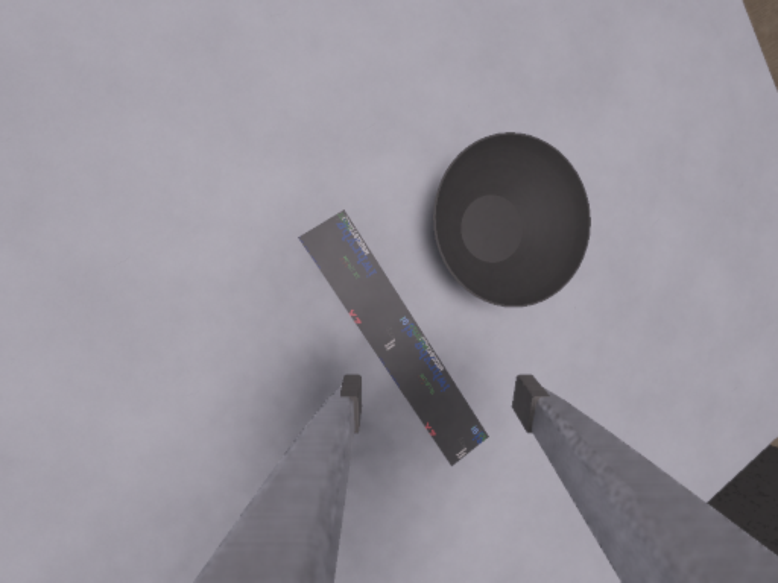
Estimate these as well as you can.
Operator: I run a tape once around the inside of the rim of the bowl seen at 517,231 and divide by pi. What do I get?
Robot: 11 cm
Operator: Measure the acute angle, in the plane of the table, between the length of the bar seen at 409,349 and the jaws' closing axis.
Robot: 57°
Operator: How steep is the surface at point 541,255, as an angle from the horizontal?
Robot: 40°
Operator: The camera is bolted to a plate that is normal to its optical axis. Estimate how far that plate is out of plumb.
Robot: 79°
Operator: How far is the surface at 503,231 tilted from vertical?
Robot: 90°
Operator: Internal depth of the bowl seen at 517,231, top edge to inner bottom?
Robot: 3 cm
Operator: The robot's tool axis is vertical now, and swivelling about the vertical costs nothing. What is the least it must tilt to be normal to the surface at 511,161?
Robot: 43°
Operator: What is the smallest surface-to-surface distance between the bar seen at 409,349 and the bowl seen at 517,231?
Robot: 4 cm
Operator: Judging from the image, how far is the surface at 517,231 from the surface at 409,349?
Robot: 12 cm
